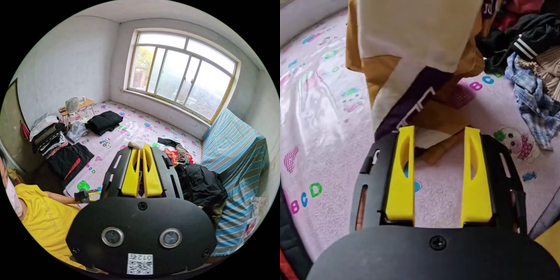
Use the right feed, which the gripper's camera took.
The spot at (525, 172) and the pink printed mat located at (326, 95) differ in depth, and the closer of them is the spot at (525, 172).
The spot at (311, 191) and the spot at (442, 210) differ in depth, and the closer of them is the spot at (442, 210).
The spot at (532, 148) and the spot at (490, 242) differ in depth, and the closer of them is the spot at (490, 242).
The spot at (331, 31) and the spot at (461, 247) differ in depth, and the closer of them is the spot at (461, 247).
